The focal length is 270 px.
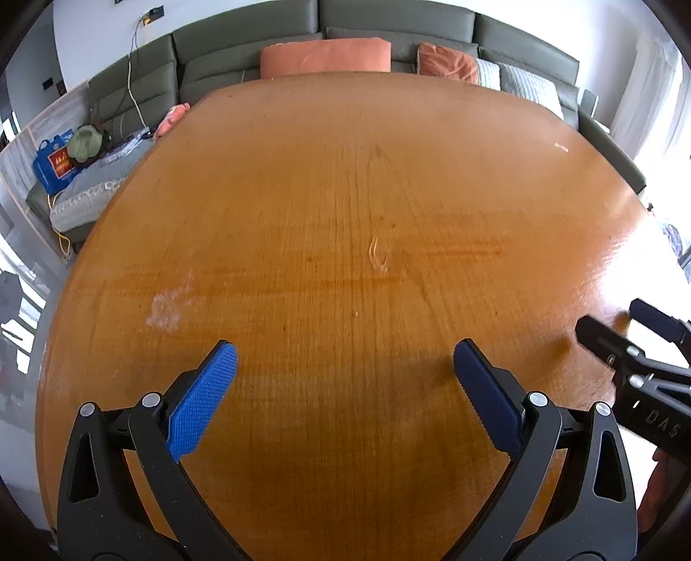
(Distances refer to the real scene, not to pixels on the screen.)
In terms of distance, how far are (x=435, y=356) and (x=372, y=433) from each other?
0.045 meters

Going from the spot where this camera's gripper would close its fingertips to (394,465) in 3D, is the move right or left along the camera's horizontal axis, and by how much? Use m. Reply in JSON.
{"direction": "right", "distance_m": 0.020}

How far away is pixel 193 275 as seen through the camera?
13.9 cm

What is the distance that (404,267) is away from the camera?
0.145 meters

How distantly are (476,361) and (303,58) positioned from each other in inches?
45.84

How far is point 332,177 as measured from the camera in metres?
0.191

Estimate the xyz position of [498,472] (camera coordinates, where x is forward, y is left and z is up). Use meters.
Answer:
(0.081, -0.068, -0.088)

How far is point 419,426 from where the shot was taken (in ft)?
0.320

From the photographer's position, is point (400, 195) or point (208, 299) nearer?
point (208, 299)

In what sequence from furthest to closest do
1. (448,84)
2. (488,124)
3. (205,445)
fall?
(448,84) → (488,124) → (205,445)

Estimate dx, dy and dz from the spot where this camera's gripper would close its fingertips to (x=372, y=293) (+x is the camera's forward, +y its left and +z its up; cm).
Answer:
(0.4, -1.3, 2.6)

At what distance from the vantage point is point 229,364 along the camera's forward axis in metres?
0.103

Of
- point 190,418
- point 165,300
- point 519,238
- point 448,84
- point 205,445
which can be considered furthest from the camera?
point 448,84

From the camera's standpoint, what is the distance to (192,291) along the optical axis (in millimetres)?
133

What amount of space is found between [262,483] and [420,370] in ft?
0.283

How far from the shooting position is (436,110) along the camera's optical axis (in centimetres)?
28.8

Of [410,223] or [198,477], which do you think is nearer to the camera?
[198,477]

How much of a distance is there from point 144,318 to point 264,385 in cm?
8.6

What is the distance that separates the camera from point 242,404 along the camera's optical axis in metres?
0.101

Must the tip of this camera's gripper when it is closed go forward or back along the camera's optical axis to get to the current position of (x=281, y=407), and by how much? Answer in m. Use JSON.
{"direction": "back", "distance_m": 0.029}

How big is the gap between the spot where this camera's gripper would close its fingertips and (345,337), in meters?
0.012

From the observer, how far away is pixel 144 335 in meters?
0.116

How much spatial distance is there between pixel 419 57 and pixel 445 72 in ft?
0.449

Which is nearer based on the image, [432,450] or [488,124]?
[432,450]

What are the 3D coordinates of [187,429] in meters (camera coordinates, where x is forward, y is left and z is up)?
(0.064, 0.051, -0.049)

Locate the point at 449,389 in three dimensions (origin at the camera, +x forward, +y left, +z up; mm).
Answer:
(106, -46, -51)

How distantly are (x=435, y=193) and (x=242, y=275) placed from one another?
144mm
